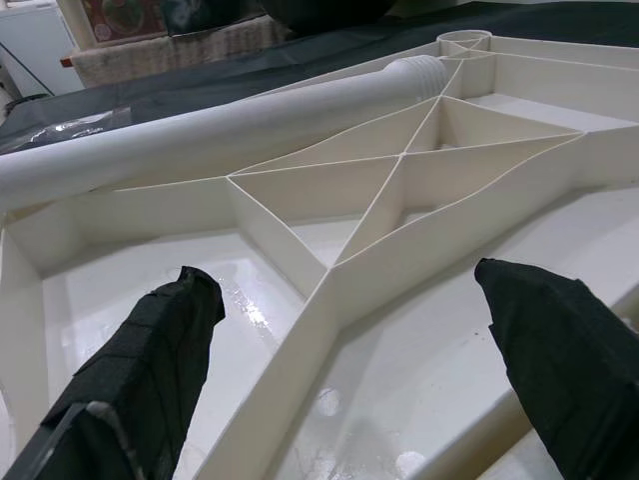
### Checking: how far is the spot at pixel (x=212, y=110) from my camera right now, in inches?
Roughly 9.9 inches from the viewpoint.

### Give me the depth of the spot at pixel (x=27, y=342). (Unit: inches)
Roughly 6.6 inches.

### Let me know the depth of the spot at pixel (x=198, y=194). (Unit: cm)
Its depth is about 22.9 centimeters.

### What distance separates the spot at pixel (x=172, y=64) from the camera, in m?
The camera is 0.916 meters from the spot at pixel (x=172, y=64).

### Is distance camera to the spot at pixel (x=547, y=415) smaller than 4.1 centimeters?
no

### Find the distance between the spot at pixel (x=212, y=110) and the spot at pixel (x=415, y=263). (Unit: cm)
Just about 16.0 centimeters.

